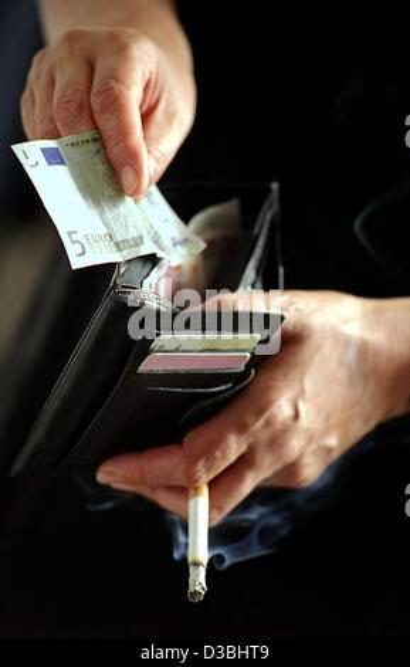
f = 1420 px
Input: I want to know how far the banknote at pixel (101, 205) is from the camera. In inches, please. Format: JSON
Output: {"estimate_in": 30.7}
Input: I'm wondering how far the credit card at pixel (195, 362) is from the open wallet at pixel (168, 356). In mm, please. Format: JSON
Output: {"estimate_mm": 17}
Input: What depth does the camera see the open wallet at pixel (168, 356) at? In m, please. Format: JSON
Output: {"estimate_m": 0.741}
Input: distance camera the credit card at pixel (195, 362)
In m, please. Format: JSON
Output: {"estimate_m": 0.750}
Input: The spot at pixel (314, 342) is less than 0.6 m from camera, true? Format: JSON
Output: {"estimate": false}
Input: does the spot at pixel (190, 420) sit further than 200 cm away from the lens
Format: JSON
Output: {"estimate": false}
